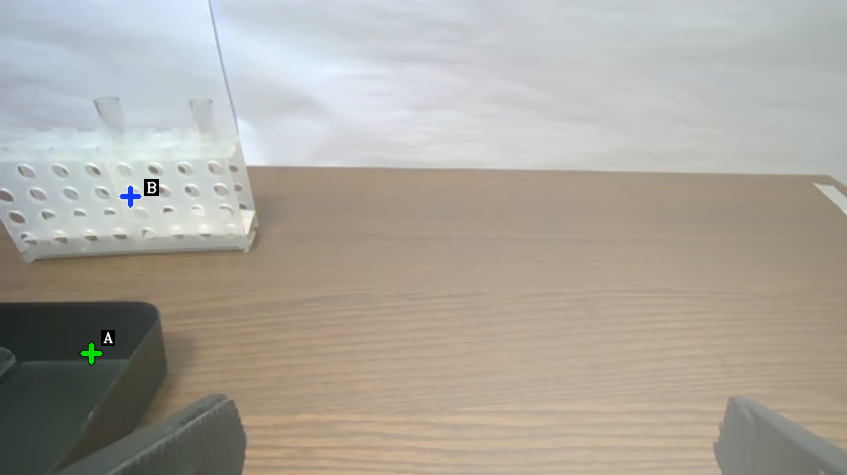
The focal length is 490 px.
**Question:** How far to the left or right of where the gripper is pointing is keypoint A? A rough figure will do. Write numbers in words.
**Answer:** left two hundred sixty-three millimetres

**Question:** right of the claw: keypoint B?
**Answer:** no

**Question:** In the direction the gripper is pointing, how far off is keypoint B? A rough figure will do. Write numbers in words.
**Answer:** two hundred eighty millimetres

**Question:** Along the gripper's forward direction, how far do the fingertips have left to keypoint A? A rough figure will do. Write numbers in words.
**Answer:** one hundred forty-nine millimetres

